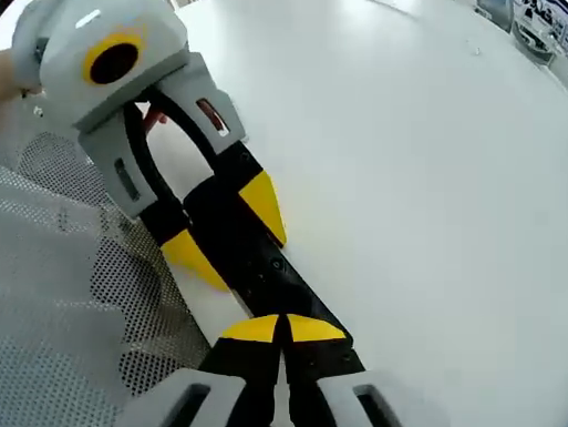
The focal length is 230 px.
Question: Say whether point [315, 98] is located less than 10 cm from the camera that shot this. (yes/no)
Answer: No.

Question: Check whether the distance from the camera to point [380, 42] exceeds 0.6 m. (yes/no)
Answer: No.

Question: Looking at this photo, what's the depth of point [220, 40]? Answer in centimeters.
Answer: 30.5

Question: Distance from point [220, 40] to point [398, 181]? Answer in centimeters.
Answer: 35.8

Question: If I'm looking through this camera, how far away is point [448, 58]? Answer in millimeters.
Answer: 234

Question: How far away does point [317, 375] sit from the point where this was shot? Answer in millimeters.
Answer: 59

